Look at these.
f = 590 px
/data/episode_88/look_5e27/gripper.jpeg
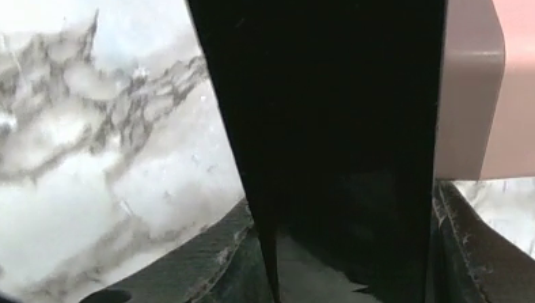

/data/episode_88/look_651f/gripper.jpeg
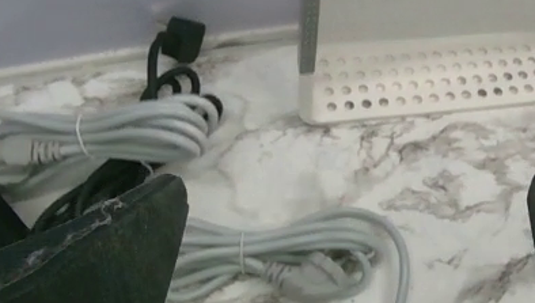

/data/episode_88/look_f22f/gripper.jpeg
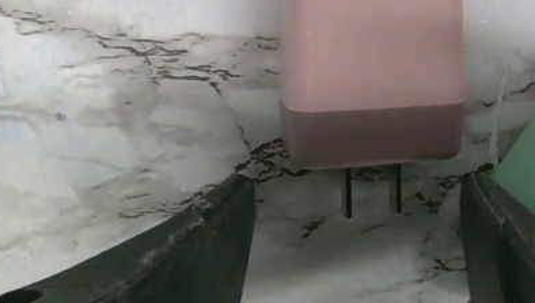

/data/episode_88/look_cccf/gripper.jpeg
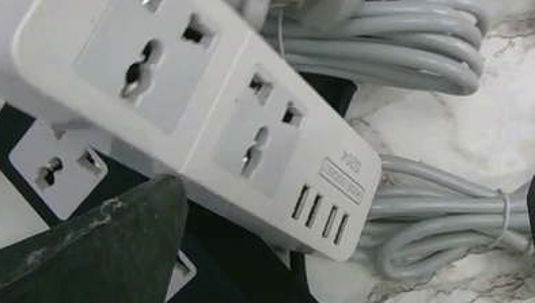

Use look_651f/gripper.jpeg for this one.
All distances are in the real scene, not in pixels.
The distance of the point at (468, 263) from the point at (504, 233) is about 39 mm.
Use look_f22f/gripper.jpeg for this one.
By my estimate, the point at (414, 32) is 123 mm from the camera.
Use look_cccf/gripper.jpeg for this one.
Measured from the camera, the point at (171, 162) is 161 mm away.
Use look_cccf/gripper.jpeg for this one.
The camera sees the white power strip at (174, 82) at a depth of 157 mm.
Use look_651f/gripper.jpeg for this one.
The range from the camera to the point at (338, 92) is 497 mm.
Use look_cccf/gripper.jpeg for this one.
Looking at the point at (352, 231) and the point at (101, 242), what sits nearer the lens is the point at (101, 242).
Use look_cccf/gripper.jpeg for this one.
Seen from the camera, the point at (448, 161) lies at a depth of 299 mm.
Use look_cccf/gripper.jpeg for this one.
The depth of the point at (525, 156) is 302 mm.
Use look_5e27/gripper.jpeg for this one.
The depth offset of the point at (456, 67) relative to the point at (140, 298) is 26 mm.
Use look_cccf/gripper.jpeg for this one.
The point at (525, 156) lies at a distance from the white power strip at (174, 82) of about 219 mm.
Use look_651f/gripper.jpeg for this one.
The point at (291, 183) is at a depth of 465 mm.
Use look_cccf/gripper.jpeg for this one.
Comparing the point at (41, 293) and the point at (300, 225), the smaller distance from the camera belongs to the point at (41, 293).
